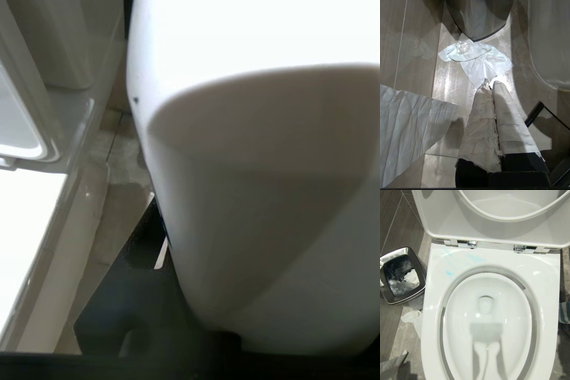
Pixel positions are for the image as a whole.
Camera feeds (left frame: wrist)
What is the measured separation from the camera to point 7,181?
353 millimetres

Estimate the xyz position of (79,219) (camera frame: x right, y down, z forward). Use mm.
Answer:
(-128, 35, 420)

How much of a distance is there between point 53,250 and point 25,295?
49 millimetres

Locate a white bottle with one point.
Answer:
(317, 201)

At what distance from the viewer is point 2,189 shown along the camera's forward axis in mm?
350

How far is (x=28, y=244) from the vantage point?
0.34 m

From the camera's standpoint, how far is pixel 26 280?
1.084 feet

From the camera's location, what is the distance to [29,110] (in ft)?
0.89

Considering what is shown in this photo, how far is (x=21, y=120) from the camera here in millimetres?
284

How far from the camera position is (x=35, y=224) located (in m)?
0.34

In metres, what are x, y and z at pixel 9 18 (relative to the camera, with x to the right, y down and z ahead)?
(-0.109, -0.105, 0.223)

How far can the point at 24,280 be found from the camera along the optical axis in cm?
33.0
